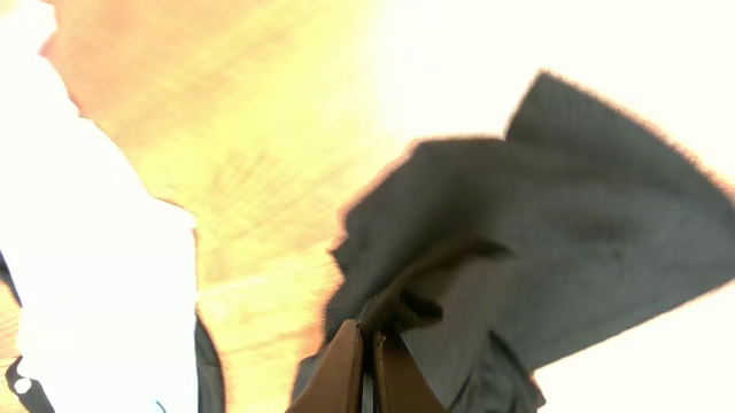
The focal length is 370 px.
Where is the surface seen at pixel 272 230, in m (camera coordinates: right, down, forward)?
(-0.098, 0.023, 0.380)

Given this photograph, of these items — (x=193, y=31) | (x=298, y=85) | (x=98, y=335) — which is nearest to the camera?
(x=298, y=85)

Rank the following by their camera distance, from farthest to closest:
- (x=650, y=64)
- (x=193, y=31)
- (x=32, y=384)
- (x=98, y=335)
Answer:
(x=32, y=384) → (x=98, y=335) → (x=193, y=31) → (x=650, y=64)

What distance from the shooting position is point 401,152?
330 millimetres

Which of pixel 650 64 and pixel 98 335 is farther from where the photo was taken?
pixel 98 335

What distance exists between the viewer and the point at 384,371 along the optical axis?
0.218 feet

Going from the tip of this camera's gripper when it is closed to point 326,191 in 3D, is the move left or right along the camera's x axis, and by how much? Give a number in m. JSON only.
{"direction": "left", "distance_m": 0.039}

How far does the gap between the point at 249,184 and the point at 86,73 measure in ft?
0.819

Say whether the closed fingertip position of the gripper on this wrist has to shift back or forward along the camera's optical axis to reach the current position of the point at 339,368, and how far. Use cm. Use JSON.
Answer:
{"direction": "back", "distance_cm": 2.8}

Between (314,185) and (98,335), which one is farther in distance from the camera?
(98,335)

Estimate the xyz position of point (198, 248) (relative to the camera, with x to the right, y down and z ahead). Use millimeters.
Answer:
(-189, 45, 411)

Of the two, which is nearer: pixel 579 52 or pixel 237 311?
pixel 579 52

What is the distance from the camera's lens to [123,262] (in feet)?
1.406

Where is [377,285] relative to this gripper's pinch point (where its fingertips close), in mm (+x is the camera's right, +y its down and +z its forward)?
(8, 36, 242)

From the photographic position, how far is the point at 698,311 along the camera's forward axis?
27.7 cm

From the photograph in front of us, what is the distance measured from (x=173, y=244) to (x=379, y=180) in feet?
0.806

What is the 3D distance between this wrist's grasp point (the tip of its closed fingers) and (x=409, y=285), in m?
0.231

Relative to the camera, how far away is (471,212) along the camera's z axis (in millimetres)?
307

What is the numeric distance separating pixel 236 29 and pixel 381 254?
0.857 feet

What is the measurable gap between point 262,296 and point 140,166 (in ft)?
0.674

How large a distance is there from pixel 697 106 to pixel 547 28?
11.9 centimetres

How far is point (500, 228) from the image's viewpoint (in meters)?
0.301

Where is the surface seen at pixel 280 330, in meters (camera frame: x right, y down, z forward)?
(-0.093, 0.130, 0.393)

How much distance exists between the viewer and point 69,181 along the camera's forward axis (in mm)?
444

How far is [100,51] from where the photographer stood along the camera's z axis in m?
0.419

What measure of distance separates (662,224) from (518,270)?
0.104 meters

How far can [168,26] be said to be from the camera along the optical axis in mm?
388
